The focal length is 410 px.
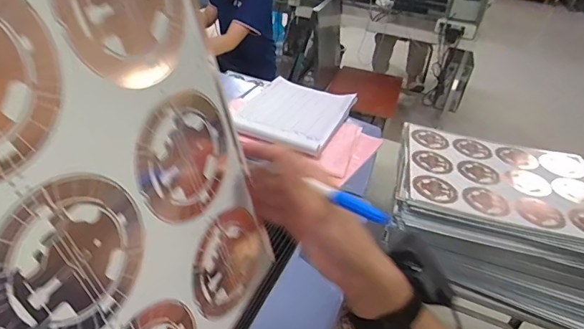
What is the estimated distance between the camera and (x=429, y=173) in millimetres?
889

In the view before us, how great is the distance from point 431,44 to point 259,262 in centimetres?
268.9

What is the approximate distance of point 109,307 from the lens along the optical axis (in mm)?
233

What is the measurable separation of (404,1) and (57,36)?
9.103 feet

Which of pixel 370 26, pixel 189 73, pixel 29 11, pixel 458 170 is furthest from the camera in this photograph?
pixel 370 26

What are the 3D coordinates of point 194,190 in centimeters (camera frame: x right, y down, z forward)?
(-7.1, 1.9, 29.4)

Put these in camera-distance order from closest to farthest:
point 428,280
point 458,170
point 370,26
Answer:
point 428,280, point 458,170, point 370,26

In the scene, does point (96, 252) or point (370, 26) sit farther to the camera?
point (370, 26)

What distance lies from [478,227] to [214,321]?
0.624m

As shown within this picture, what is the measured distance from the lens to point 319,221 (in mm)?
321

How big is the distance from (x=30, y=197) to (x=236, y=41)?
5.560 feet

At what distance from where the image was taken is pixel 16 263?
18.3cm

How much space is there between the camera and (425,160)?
3.064 feet

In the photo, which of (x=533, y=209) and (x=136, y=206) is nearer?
(x=136, y=206)

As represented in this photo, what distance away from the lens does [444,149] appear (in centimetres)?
98.5

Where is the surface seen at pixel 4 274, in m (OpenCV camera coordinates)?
(-0.131, 0.050, 0.179)

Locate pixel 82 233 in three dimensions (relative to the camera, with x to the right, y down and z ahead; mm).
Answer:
(-113, 37, 213)

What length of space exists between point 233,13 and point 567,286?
5.075 ft

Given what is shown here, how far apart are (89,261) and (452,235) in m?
0.724

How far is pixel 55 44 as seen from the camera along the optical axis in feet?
0.628

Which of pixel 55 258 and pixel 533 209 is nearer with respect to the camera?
pixel 55 258

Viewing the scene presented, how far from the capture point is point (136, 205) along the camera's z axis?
245 millimetres

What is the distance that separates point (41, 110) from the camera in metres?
0.188
